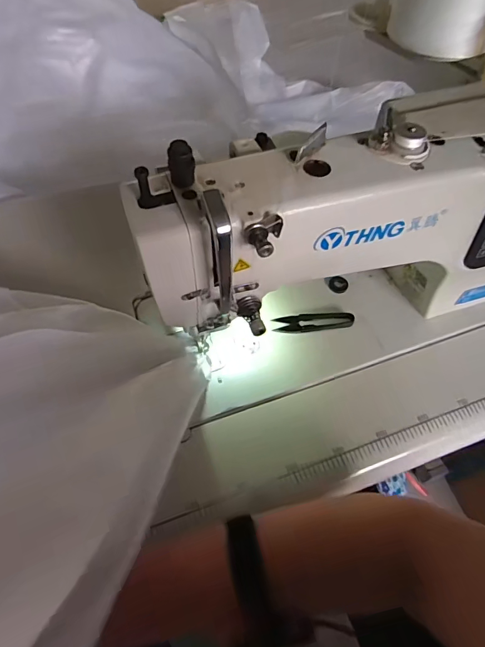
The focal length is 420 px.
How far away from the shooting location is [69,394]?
0.423 m

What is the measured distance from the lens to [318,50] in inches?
85.01

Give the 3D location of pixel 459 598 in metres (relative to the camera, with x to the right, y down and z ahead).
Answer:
(0.136, 0.172, 0.273)

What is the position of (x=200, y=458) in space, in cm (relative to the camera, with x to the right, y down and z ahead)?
(-4.2, 13.4, 43.4)

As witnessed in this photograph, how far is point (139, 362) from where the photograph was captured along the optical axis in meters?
0.463

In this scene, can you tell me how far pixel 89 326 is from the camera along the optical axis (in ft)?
1.484

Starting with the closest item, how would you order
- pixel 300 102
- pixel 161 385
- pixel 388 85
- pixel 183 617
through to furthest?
pixel 183 617 → pixel 161 385 → pixel 388 85 → pixel 300 102

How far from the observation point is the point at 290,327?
0.518 metres

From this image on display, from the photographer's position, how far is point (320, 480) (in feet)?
1.405

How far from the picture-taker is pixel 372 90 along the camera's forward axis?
69.19 inches

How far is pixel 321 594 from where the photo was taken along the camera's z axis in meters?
0.302

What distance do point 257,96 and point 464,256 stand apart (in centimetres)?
190.6

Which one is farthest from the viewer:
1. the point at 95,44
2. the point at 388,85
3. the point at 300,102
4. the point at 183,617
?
the point at 300,102

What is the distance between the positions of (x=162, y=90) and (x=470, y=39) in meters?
0.550

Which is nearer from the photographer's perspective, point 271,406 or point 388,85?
point 271,406

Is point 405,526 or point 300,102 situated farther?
point 300,102

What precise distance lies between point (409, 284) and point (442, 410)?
15.5 cm

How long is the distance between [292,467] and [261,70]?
2033 mm

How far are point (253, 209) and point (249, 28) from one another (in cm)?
200.0

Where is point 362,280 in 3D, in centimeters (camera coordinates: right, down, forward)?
(15.9, -5.9, 55.7)

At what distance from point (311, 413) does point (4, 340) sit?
31.1 centimetres

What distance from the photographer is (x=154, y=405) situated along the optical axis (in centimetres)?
40.5

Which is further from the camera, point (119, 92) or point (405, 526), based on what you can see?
point (119, 92)
